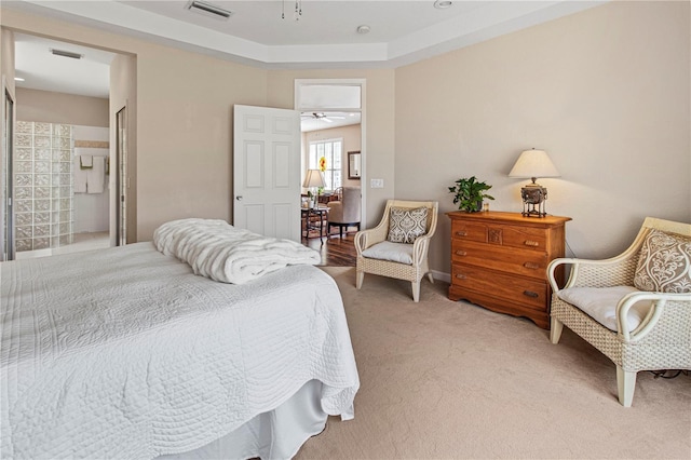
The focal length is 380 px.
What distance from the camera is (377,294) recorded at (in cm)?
373

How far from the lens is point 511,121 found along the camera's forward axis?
11.7 ft

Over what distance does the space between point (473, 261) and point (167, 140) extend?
3.39m

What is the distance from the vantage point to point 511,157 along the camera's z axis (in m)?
3.58

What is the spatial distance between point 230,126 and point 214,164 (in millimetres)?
508

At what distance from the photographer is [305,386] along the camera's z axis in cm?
155

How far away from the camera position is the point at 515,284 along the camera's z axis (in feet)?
10.0

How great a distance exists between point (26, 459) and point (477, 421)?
163 cm

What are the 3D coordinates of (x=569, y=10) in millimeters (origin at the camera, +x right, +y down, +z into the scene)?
(1823, -1787, 3055)

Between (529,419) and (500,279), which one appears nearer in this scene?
(529,419)

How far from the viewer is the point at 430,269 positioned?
443 centimetres

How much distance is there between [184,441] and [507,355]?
200cm

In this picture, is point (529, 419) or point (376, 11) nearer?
point (529, 419)

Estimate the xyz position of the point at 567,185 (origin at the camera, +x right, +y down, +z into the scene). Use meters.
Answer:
(1.89, -0.38, 3.19)

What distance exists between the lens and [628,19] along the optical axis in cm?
281

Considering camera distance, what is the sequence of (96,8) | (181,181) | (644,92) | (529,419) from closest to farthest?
(529,419), (644,92), (96,8), (181,181)

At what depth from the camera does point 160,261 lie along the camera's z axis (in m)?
1.84

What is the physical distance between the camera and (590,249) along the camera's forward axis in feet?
10.1

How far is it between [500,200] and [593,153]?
2.87 feet

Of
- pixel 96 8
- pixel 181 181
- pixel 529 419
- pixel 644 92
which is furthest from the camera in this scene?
pixel 181 181

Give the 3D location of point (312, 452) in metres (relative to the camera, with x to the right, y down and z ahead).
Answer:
(-0.13, 0.90, 1.51)

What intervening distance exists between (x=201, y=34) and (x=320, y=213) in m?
3.93
